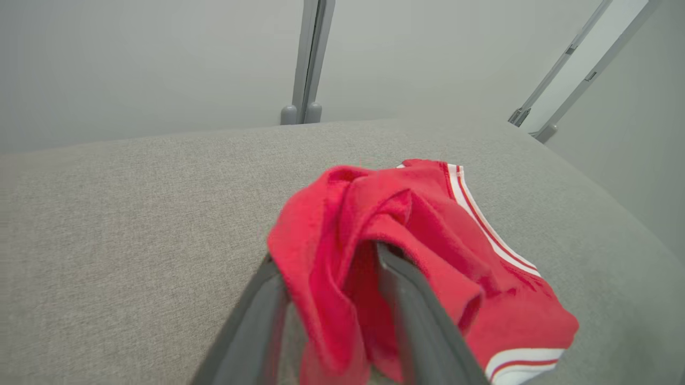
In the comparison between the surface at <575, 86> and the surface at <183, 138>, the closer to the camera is the surface at <183, 138>.
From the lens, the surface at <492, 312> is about 191 mm away.
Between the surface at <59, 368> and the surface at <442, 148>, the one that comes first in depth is the surface at <59, 368>.
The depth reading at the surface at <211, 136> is 320 mm.
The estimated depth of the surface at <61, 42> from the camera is 361 mm.
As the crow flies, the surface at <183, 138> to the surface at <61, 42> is 288 mm.
